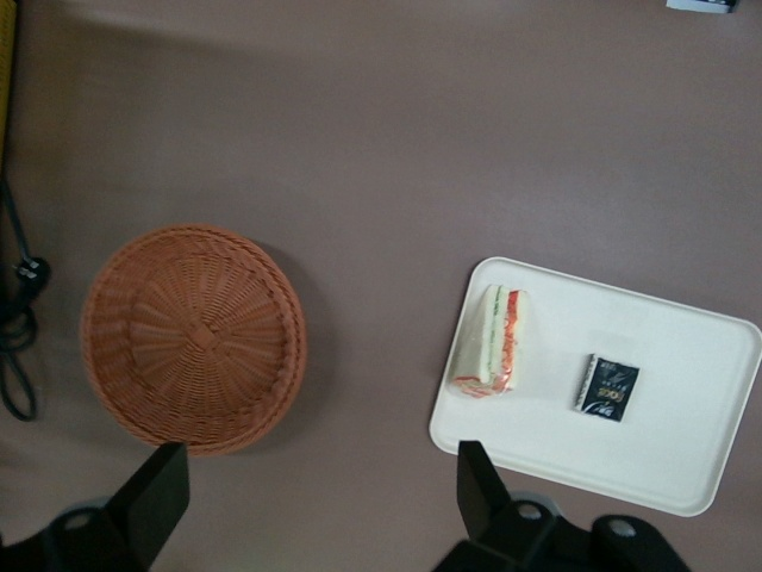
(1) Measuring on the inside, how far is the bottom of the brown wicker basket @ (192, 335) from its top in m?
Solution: about 0.045 metres
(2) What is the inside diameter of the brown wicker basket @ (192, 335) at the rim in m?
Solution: about 0.276 metres
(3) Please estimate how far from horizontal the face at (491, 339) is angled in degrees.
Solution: about 43 degrees
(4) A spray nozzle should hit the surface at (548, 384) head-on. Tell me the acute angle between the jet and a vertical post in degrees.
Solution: about 0 degrees
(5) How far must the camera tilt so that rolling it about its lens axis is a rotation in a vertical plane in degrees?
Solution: about 84 degrees
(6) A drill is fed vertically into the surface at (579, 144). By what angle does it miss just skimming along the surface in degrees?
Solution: about 90 degrees
